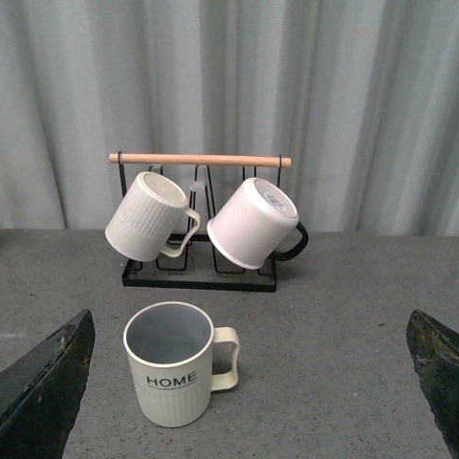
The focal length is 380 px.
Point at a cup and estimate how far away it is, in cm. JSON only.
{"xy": [176, 364], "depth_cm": 32.1}
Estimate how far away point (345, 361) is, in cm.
43.6
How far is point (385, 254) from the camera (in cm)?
63.5
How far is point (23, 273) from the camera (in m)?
0.585
